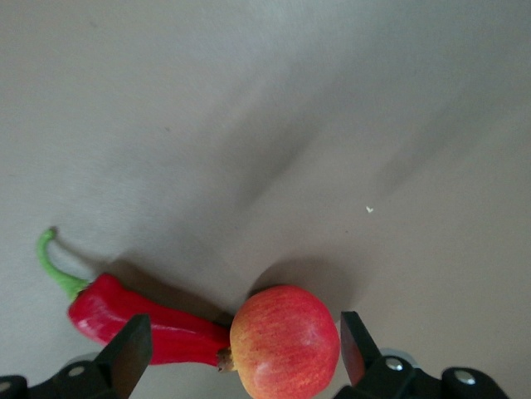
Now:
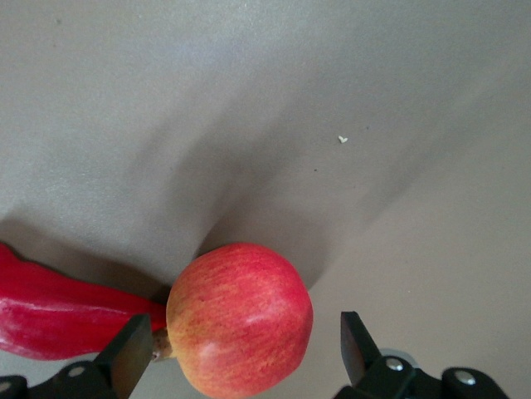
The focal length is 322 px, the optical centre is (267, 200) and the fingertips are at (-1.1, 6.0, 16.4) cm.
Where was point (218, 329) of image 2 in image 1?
[271, 356]
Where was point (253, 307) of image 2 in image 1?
[296, 341]
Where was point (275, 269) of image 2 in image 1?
[312, 312]
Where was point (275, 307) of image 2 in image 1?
[312, 342]
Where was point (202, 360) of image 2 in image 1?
[258, 376]
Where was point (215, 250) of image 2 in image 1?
[267, 291]
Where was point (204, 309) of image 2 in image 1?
[261, 340]
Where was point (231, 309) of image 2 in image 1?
[281, 342]
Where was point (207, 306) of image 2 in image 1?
[263, 338]
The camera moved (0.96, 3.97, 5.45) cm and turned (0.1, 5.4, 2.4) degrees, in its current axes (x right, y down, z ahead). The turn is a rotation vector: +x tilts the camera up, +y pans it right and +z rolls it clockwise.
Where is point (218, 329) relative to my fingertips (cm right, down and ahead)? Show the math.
Same point in image 1: (271, 356)
Lens distortion: small
With the camera's turn undone = (271, 356) rotated by (-0.1, -5.4, -2.4) degrees = (247, 357)
Shift in x = 247 − 218 = 29 px
Pixels from centre = 247 − 267 = -20 px
Depth = (focal length × move right − pixels from centre × move ahead) ÷ shift = (322 × 0.96 − (-20) × 5.45) ÷ 29 = (309.12 − (-109)) ÷ 29 = 418.12 ÷ 29 = 14.4 cm
Right of the camera = (x − centre x) × depth ÷ focal length = (218 − 267) × 14.4 ÷ 322 = -2.2 cm
Down from the camera = (y − centre y) × depth ÷ focal length = (329 − 200) × 14.4 ÷ 322 = 5.8 cm
From the fingertips = (right, down, depth) − fingertips = (-2.2, 5.8, 14.4) − (-1.1, 6.0, 16.4) = (-1.1, -0.2, -2.0) cm
Is that point where the fingertips would close? yes
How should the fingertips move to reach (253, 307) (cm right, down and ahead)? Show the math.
Same point in image 1: (296, 341)
Lens distortion: small
With the camera's turn undone = (296, 341) rotated by (-0.1, -5.4, -2.4) degrees = (271, 340)
Shift in y = 340 − 307 = 33 px
Pixels from centre = 340 − 200 = 140 px
Depth = (focal length × move down − pixels from centre × move ahead) ÷ shift = (322 × 3.97 − 140 × 5.45) ÷ 33 = (1278.34 − 763) ÷ 33 = 515.34 ÷ 33 = 15.6 cm
Right of the camera = (x − centre x) × depth ÷ focal length = (253 − 267) × 15.6 ÷ 322 = -0.7 cm
Down from the camera = (y − centre y) × depth ÷ focal length = (307 − 200) × 15.6 ÷ 322 = 5.2 cm
From the fingertips = (right, down, depth) − fingertips = (-0.7, 5.2, 15.6) − (-1.1, 6.0, 16.4) = (0.4, -0.8, -0.8) cm
Is that point where the fingertips would close? yes
